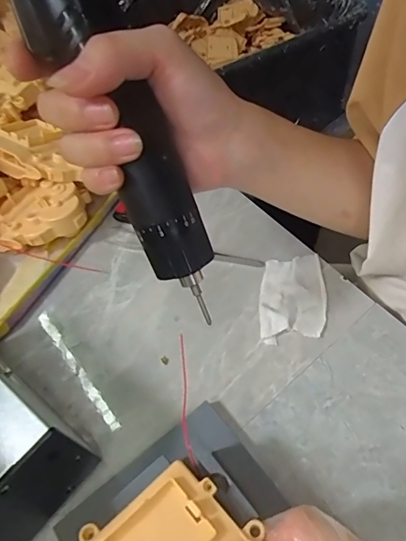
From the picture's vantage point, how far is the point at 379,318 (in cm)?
31.5

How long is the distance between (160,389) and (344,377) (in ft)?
0.416

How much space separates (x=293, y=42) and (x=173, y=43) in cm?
56.9

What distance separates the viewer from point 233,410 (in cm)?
29.4

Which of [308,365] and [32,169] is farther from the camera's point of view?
[32,169]

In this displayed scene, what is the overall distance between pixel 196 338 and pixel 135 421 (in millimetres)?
69

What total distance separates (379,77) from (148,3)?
0.782 metres

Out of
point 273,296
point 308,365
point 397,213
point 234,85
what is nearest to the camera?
point 397,213

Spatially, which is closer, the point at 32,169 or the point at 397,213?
the point at 397,213

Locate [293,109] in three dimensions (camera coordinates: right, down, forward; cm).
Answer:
(17.1, -30.3, 78.8)

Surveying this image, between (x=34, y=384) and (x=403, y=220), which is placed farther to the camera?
(x=34, y=384)

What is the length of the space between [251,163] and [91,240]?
0.643ft

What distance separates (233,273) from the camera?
0.353 metres

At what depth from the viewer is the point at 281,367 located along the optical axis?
0.305 meters

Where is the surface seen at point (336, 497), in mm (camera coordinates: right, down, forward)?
(80, 135, 257)

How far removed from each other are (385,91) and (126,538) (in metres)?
0.275

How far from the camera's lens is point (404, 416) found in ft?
0.902

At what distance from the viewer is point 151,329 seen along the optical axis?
0.335 metres

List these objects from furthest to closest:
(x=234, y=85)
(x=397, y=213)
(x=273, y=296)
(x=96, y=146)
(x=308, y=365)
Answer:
1. (x=234, y=85)
2. (x=273, y=296)
3. (x=308, y=365)
4. (x=397, y=213)
5. (x=96, y=146)

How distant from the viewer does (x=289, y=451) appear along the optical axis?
274mm

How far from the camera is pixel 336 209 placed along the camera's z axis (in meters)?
0.284

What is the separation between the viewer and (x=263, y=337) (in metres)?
0.315

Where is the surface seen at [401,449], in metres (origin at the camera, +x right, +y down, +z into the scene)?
(0.125, 0.112, 0.265)
